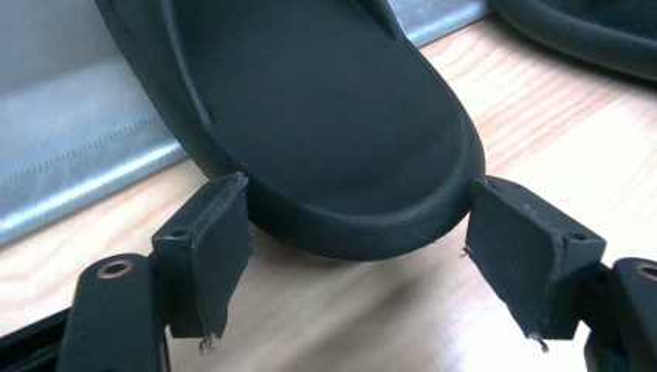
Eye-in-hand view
Okay, how far behind the spot at (346, 234) does the spot at (637, 206) sit?
4.9 centimetres
Is it the spot at (222, 268) or the spot at (628, 86) that's closer to the camera?
The spot at (222, 268)
Work out which of the spot at (352, 113) and the spot at (580, 144) is closer to the camera.
The spot at (352, 113)
What's the z-distance of the spot at (513, 177) from the camera?
14.4 centimetres
dist the spot at (222, 268) to the spot at (352, 113)?
7.2 centimetres
